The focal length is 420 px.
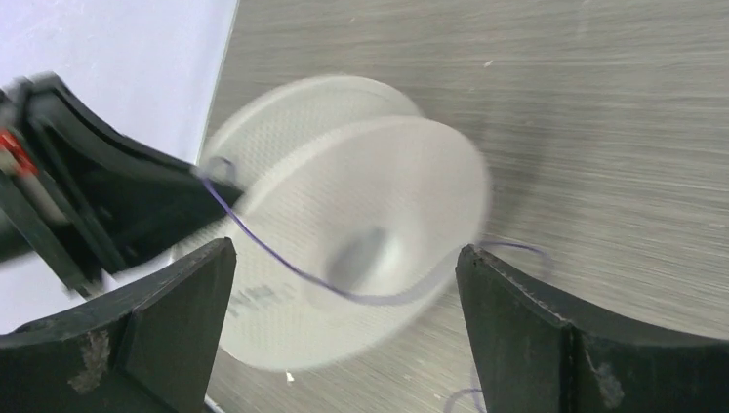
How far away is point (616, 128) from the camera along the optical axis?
337mm

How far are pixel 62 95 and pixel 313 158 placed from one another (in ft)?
0.420

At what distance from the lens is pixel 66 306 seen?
67.3 centimetres

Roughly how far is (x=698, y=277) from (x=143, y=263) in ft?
1.177

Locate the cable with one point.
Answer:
(303, 275)

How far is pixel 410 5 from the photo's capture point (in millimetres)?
477

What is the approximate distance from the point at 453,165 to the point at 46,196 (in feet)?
0.692

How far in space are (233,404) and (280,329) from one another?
1.244ft

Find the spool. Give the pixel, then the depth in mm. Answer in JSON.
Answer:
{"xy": [353, 256], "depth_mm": 258}

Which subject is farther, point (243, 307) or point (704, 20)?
point (704, 20)

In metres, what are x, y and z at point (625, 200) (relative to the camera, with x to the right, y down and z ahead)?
(0.200, -0.005, 0.327)

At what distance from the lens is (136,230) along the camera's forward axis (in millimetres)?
226

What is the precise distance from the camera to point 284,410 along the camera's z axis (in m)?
0.508

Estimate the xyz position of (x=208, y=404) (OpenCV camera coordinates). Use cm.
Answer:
(-22.3, 28.2, 59.5)

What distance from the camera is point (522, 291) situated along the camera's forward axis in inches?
3.89

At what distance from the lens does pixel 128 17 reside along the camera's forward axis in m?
0.646

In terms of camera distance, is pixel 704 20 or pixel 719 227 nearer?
pixel 719 227

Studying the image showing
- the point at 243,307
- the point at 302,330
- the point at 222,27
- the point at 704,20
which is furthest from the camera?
the point at 222,27

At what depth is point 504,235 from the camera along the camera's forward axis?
1.244 ft
